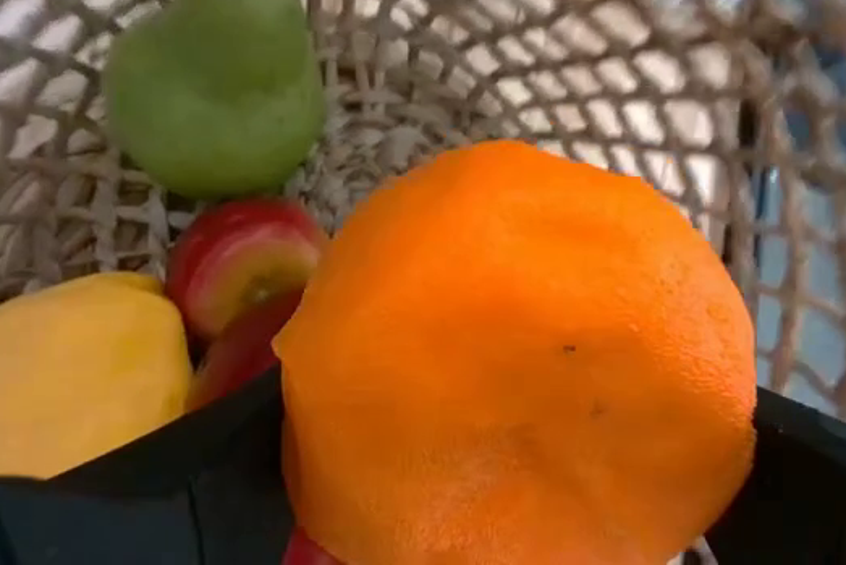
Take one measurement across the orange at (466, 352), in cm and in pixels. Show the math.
True size ≈ 6.8 cm
Edge pixels: (275, 352), (754, 352)
Size in the image = 754 − 275 = 479 px
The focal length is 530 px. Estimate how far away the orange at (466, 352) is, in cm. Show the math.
Distance from the camera = focal length × true size ÷ size in the image = 530 × 6.8 ÷ 479 = 7.5 cm
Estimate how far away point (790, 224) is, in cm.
20.1
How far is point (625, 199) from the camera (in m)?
0.075
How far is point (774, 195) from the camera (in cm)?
20.4
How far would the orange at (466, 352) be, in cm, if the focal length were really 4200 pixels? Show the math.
Distance from the camera = focal length × true size ÷ size in the image = 4200 × 6.8 ÷ 479 = 59.6 cm
